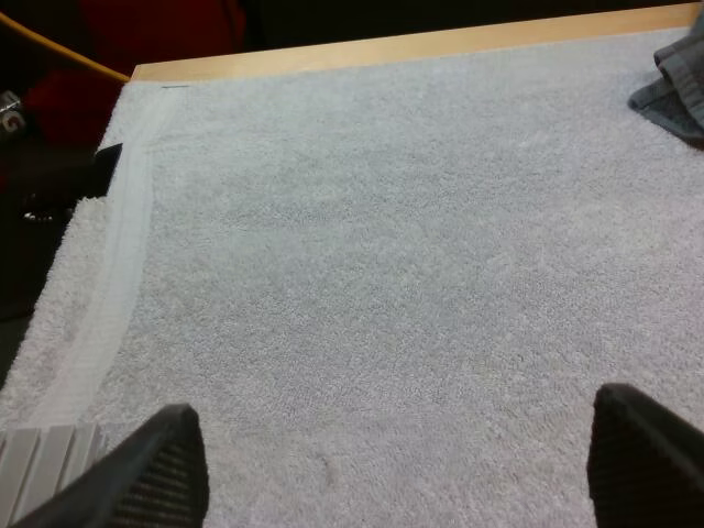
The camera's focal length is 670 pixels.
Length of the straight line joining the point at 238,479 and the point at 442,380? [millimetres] Approximately 125 millimetres.
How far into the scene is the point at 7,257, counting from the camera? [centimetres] Approximately 48.8 centimetres.
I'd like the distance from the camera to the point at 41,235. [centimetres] Approximately 50.6 centimetres.
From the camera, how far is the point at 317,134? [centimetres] Approximately 57.8 centimetres.
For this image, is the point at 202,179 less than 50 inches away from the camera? Yes.
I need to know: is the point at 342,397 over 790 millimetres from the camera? No.
